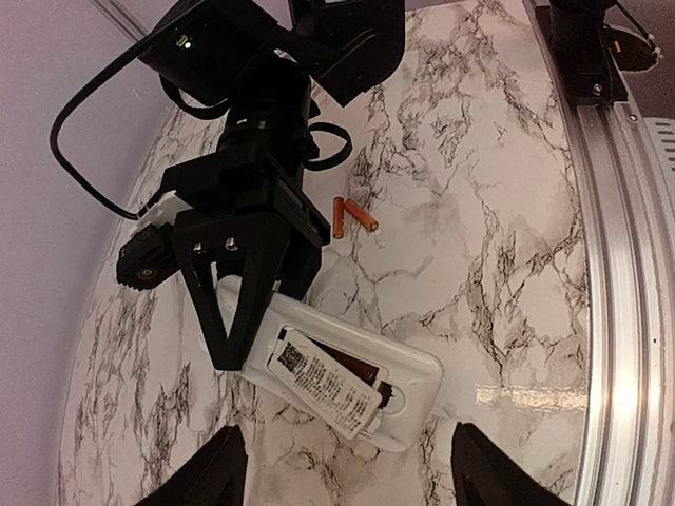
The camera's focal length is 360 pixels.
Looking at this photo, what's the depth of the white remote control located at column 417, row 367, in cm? 14.4 cm
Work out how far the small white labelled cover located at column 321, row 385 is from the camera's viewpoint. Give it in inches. 5.9 in
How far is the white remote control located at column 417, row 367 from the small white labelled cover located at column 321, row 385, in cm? 4.3 cm
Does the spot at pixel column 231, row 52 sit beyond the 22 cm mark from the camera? no
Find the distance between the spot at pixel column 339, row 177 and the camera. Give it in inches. 14.7 in
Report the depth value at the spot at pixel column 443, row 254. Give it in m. 0.290 m
